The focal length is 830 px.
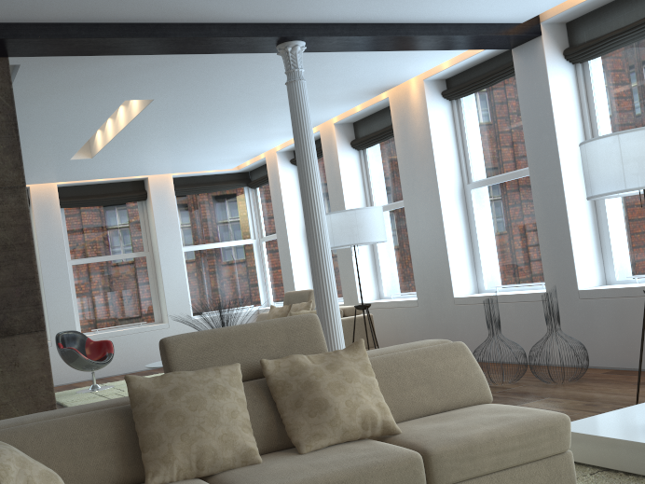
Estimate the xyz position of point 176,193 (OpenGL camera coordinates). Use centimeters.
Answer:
(-238, 79, -1340)

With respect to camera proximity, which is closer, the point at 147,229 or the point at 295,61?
the point at 295,61

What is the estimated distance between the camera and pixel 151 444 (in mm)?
3231

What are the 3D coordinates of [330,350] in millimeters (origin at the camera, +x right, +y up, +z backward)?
(59, -818, -6239)

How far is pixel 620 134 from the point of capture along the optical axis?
5.12 metres

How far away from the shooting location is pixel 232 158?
1228cm

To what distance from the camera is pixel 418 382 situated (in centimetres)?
396

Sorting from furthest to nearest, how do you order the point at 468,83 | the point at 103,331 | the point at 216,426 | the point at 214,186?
the point at 214,186
the point at 103,331
the point at 468,83
the point at 216,426

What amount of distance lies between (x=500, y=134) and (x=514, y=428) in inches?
211

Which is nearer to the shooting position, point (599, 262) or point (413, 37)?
point (413, 37)

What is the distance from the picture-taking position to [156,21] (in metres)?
5.70

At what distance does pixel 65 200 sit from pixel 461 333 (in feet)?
22.3

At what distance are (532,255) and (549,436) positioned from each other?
4779mm

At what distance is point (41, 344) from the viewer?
5.57 meters

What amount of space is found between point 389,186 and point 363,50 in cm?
363

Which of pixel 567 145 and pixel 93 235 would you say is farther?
pixel 93 235

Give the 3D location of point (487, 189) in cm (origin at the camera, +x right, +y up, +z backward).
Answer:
(170, 54, -866)

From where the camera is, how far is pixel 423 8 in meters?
6.36

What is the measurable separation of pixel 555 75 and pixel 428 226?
2.34 meters

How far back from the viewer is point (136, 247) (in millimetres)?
13157

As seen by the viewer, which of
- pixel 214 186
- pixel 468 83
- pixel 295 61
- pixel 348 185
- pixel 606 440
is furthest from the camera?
pixel 214 186

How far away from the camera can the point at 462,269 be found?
8.89 metres

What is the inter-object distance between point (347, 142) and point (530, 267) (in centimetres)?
345
